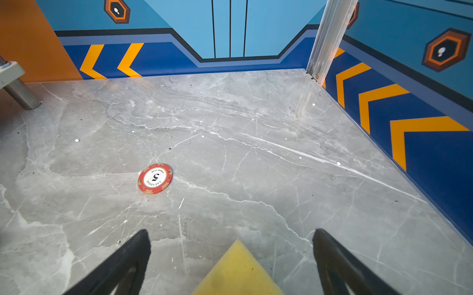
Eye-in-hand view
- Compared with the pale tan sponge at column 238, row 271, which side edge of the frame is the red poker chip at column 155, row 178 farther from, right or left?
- Right.
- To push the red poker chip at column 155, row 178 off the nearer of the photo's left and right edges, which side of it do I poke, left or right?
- Right.
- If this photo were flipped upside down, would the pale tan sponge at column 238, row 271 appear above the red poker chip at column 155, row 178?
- Yes.
